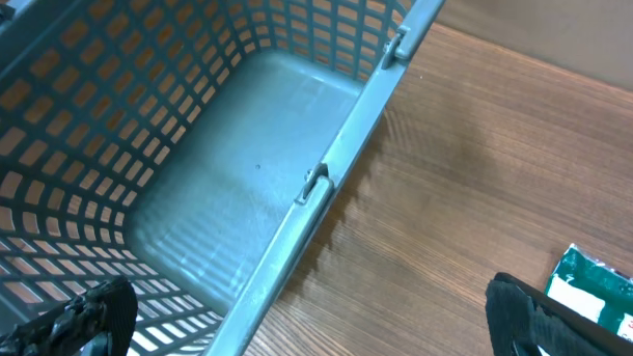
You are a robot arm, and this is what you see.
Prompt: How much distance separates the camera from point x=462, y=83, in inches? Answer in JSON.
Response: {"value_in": 20.3}

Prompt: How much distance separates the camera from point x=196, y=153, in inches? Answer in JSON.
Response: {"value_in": 18.7}

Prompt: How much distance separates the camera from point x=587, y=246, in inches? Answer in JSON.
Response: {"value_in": 16.5}

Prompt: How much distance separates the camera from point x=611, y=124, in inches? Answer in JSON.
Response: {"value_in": 18.6}

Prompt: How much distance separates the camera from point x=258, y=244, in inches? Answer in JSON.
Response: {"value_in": 17.1}

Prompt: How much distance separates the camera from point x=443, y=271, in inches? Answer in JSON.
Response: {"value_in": 16.6}

